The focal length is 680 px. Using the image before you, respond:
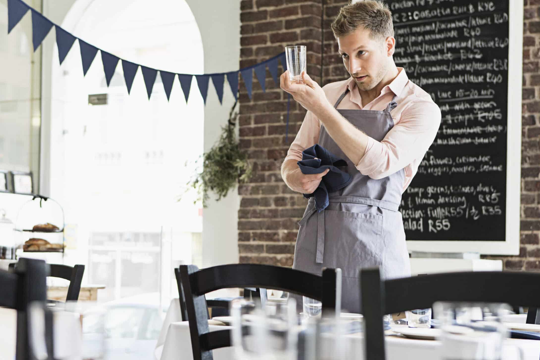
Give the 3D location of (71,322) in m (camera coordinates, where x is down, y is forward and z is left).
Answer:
(0.14, 0.68, 0.20)

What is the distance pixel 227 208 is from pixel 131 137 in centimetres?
394

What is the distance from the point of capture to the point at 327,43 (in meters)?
4.20

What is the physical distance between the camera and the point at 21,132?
5.25 m

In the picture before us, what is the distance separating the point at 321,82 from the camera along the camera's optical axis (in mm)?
4185

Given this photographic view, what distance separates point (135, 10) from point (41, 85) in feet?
8.31

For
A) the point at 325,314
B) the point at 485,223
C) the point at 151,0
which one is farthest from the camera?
the point at 151,0

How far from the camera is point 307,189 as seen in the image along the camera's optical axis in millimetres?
2037

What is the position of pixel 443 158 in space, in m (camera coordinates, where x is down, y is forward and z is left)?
(-0.12, 3.89, -0.99)

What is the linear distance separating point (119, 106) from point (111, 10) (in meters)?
2.74

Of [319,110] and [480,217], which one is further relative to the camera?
[480,217]

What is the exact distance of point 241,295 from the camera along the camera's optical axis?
13.3 feet

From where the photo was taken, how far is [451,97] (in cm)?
390

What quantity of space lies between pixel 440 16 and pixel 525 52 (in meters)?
0.52

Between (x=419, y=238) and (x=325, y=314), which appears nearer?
(x=325, y=314)

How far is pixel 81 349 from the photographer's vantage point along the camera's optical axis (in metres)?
0.66

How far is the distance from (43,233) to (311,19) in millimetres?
2418

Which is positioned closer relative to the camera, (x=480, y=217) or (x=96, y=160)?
(x=480, y=217)

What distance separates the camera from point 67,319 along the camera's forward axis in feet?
2.24

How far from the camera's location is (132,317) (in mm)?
5537

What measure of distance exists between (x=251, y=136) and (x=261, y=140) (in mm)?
73

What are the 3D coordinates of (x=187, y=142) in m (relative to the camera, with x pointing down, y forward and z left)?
(-0.43, 7.71, 0.94)

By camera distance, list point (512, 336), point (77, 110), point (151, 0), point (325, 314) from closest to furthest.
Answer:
point (325, 314) → point (512, 336) → point (77, 110) → point (151, 0)
